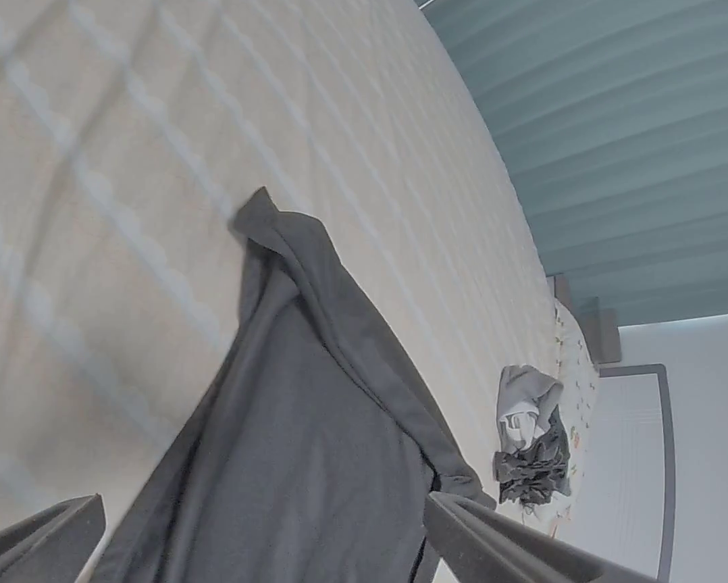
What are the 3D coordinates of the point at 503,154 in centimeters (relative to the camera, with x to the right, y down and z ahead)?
(61.4, -58.2, 148.9)

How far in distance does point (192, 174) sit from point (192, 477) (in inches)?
8.38

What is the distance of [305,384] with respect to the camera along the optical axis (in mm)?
273

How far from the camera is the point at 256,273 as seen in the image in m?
0.256

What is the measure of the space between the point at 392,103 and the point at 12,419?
611 millimetres

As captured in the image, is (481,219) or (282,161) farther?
(481,219)

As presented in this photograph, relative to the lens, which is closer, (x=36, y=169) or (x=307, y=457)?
(x=36, y=169)

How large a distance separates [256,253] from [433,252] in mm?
330

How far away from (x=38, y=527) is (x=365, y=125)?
50.0cm

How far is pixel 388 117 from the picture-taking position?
520mm

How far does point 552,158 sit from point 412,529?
1.523 metres

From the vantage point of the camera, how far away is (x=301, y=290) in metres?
0.281

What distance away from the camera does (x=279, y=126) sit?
12.63 inches

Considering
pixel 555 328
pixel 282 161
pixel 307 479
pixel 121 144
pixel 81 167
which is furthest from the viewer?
pixel 555 328

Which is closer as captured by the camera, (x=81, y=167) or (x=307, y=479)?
(x=81, y=167)

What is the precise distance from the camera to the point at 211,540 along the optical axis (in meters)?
0.178

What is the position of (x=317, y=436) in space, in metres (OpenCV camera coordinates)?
(-0.034, 0.117, 0.267)

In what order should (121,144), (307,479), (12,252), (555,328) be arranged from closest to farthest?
(12,252) < (121,144) < (307,479) < (555,328)

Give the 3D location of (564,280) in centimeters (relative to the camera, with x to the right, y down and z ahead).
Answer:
(101.4, -7.2, 173.9)

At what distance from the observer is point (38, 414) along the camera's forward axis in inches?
4.85

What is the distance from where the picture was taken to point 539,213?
158.8 cm

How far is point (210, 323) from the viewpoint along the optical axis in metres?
0.223

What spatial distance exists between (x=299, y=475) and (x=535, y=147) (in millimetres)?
1584
